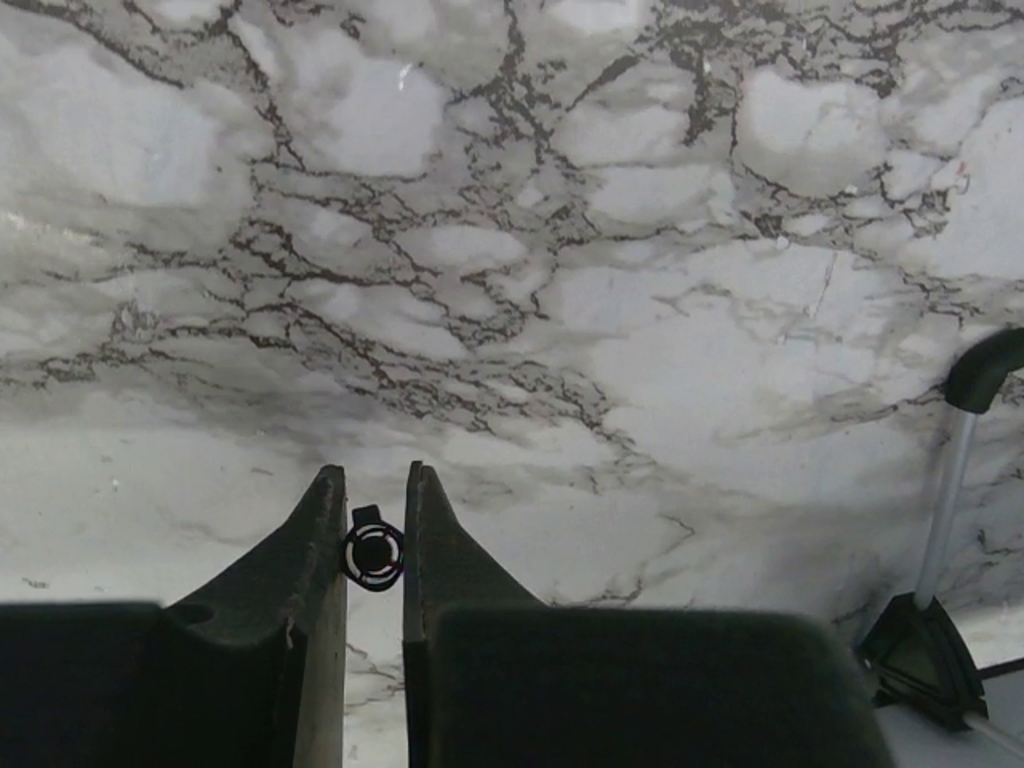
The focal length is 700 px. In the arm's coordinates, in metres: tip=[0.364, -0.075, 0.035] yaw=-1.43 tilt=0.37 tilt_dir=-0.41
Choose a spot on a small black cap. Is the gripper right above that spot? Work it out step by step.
Small black cap: pixel (373, 554)
Spot straight below the gripper: (367, 431)
Gap right in the picture ≈ -0.005 m
Gap up in the picture ≈ -0.006 m
Picture right, in the arm's axes = (cos(yaw), sin(yaw)) = (cos(-1.43), sin(-1.43)) = (0.140, -0.990)
Picture up, in the arm's axes = (-sin(yaw), cos(yaw)) = (0.990, 0.140)
Move = gap right × picture right + gap up × picture up = -0.005 × (0.140, -0.990) + (-0.006) × (0.990, 0.140) = (-0.007, 0.004) m
Target = tip + move = (0.364, -0.075) + (-0.007, 0.004) = (0.357, -0.071) m
Distance to move = √((-0.007)² + 0.004²) = 0.008 m
Lined up (within 0.02 m)? 0.008 < 0.02, so yes
